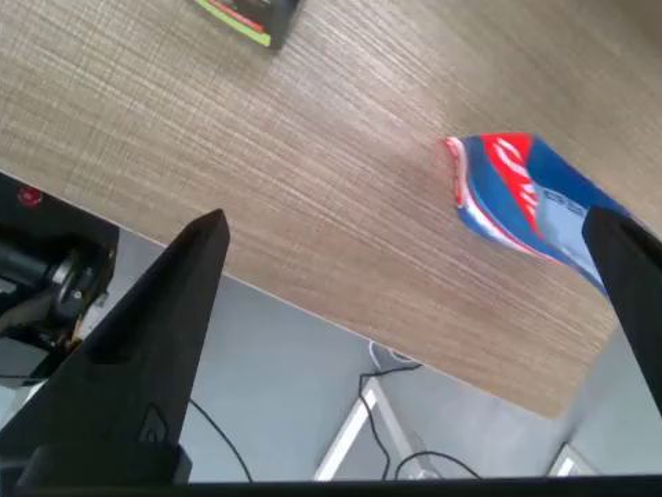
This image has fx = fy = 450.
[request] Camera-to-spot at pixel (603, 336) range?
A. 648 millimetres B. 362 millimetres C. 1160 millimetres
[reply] B.
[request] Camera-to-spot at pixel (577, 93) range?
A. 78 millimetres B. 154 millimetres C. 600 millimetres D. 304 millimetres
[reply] D.
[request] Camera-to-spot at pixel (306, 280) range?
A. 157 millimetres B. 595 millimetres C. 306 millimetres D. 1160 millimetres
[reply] C.
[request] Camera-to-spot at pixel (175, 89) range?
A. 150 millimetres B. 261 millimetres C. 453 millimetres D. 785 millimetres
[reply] B.
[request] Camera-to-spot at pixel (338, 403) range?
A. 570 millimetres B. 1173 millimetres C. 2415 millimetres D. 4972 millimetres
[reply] B.
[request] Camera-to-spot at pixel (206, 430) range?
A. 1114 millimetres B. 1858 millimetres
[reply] A.
